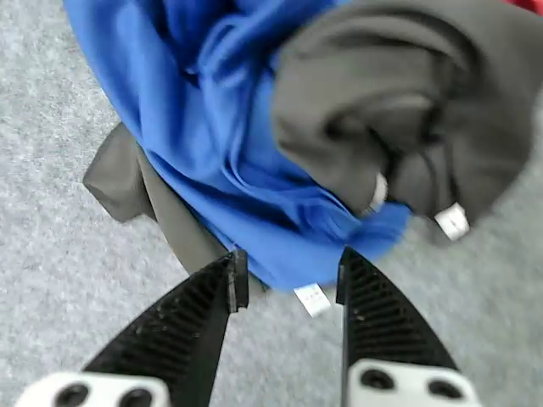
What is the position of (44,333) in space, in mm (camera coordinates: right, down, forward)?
(-146, 90, 259)

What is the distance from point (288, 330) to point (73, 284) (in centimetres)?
14.2

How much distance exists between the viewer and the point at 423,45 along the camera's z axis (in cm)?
15.9

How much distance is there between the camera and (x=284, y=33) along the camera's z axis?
0.588ft

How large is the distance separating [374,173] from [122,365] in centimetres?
14.6

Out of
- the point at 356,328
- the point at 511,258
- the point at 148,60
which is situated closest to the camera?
the point at 356,328

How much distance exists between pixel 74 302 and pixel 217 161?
144 mm

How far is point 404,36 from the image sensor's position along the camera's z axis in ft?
0.52

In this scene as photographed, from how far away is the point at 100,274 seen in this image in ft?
0.82

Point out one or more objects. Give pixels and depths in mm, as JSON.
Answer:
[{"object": "blue shirt", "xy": [213, 153], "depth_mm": 197}, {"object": "white tag", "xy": [313, 298], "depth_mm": 239}, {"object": "dark shirt", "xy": [398, 109], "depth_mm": 171}]

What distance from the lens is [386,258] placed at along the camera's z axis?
0.760 ft

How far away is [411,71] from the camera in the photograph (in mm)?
164

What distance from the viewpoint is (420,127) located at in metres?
0.18

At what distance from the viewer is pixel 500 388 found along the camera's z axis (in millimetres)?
240

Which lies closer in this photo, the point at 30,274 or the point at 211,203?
the point at 211,203

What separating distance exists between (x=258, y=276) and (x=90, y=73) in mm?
154

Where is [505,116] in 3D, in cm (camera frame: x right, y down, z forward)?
(11.3, -3.8, 18.0)

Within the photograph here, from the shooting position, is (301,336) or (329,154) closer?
(329,154)
